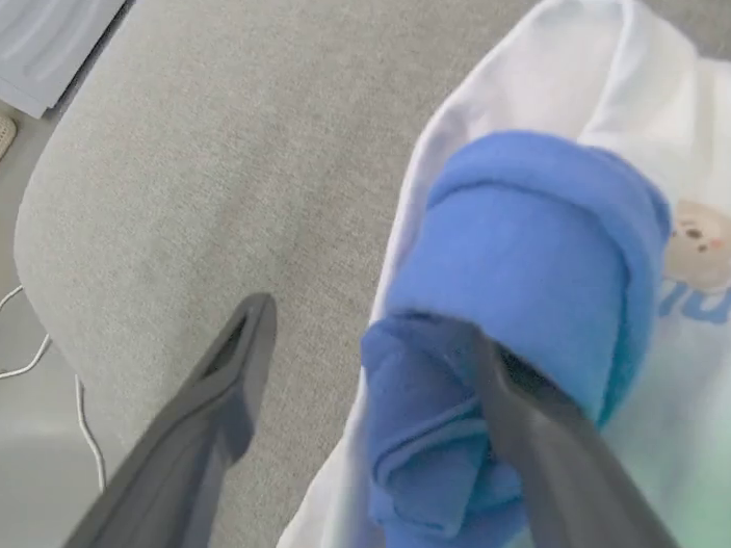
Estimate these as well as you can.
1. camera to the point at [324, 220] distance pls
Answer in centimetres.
Approximately 21.3 cm.
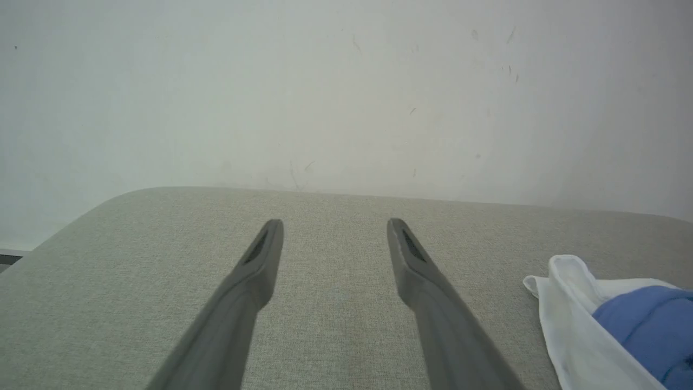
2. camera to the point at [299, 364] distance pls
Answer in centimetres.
Approximately 18.8 cm.
